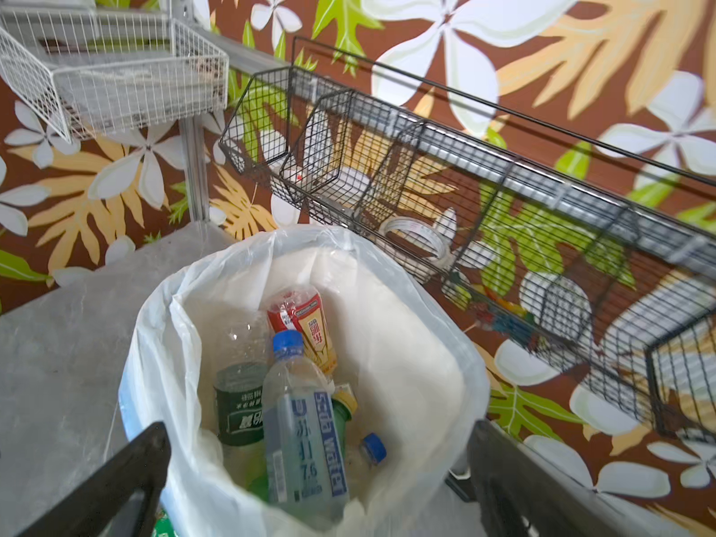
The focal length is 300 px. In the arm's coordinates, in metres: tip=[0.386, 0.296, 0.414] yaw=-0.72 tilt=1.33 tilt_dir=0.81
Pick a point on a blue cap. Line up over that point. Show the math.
Blue cap: at (287, 340)
Going straight down, the gripper lands at: (283, 521)
Offset right in the picture ≈ 0.000 m
Offset up in the picture ≈ 0.150 m
Picture right, in the arm's axes = (cos(yaw), sin(yaw)) = (cos(-0.72), sin(-0.72)) = (0.752, -0.659)
Picture up, in the arm's axes = (-sin(yaw), cos(yaw)) = (0.659, 0.752)
Move = offset right * picture right + offset up * picture up = 0.000 * (0.752, -0.659) + 0.150 * (0.659, 0.752) = (0.099, 0.113) m
Goal = tip + move = (0.386, 0.296) + (0.099, 0.113) = (0.485, 0.409) m
Distance to move = sqrt(0.099^2 + 0.113^2) = 0.150 m
Lined up already (within 0.02 m)? 0.150 >= 0.02, so no
